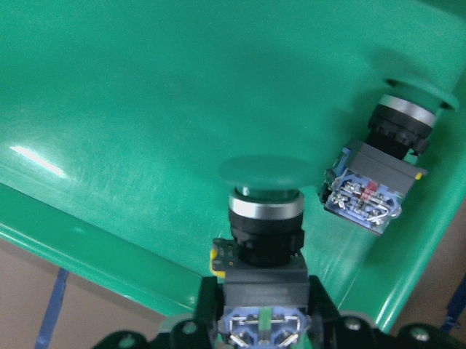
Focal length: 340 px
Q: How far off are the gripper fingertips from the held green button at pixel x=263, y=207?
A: roughly 5.2 centimetres
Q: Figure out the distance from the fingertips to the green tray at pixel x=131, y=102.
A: roughly 13.7 centimetres
